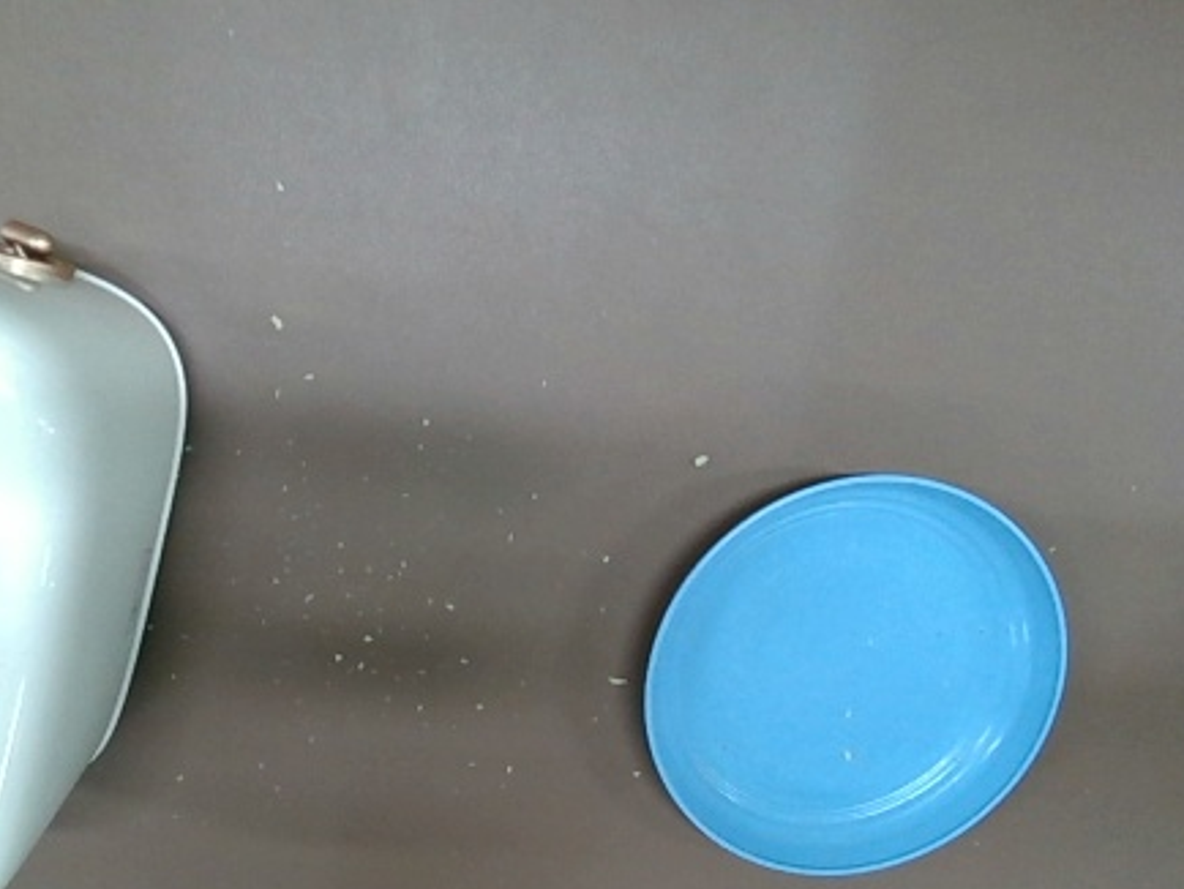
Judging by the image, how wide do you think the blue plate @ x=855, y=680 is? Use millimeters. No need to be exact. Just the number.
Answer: 198
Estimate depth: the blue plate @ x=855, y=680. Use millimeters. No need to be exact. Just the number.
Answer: 506
